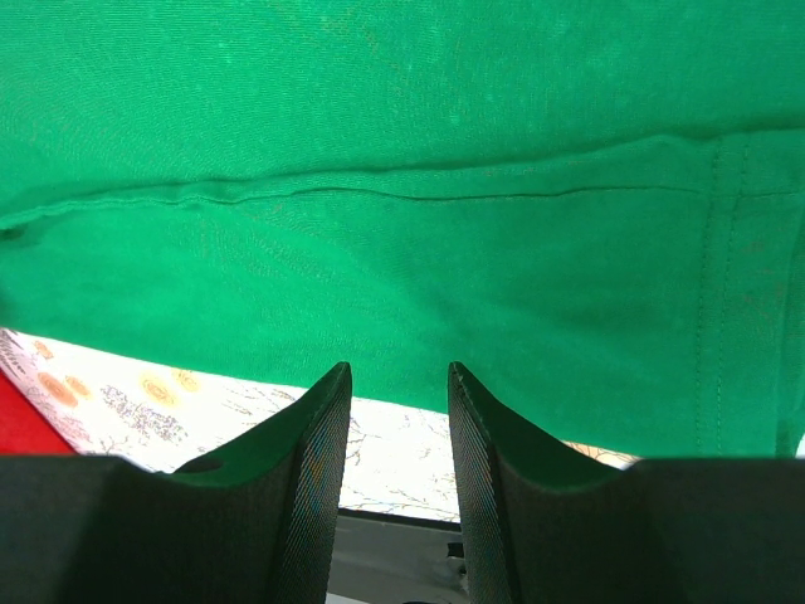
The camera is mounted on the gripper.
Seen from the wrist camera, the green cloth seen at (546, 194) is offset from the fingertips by 0.043 m right.
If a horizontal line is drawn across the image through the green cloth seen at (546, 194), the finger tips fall below it.
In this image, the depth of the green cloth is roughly 0.145 m.
